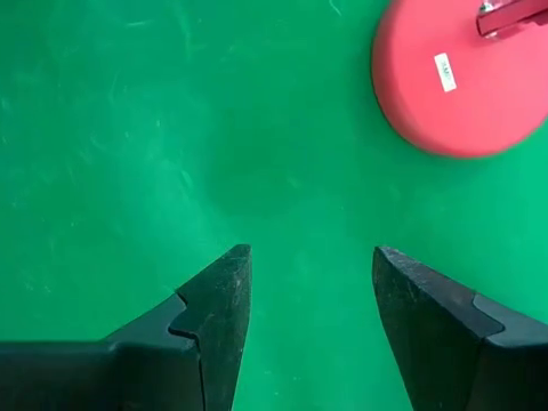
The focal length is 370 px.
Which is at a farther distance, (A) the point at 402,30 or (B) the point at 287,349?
(B) the point at 287,349

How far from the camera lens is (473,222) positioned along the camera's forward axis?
1.006 ft

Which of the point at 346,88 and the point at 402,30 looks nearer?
the point at 402,30

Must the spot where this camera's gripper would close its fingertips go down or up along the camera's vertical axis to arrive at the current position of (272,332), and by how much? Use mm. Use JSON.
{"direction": "down", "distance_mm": 87}

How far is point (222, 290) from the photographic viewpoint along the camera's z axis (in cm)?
7.6

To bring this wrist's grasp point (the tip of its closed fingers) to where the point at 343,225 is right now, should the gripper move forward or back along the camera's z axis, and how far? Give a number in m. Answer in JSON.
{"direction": "forward", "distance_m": 0.189}

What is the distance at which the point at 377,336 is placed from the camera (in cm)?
31.5

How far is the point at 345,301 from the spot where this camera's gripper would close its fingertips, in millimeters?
213

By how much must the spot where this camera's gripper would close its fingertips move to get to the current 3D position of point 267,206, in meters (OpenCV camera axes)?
(-0.020, -0.018, 0.183)

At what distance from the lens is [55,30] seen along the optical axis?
0.262 meters

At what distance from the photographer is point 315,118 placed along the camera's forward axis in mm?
284

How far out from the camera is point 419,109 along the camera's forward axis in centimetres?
26.3

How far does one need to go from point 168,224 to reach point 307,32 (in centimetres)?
17.9

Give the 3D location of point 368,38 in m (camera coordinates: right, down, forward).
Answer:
(0.072, -0.128, 0.279)

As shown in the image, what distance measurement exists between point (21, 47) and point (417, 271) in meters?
0.302

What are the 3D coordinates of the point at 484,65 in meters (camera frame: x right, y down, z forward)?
(0.152, -0.101, 0.259)

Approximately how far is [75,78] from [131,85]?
0.039 meters

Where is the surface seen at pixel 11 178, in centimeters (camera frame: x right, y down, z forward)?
(-19.0, -1.9, 27.4)

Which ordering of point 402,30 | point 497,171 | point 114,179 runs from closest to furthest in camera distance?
point 402,30 < point 114,179 < point 497,171

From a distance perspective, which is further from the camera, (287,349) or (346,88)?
(287,349)

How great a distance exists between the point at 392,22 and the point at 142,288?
0.890 ft

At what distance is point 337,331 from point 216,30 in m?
0.256

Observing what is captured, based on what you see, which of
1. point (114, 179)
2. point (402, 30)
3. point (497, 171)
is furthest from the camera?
point (497, 171)

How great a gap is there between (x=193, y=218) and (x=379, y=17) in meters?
0.209

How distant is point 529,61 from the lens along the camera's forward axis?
0.261 meters

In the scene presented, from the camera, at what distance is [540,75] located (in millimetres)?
263

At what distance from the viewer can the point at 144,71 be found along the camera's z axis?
270 mm
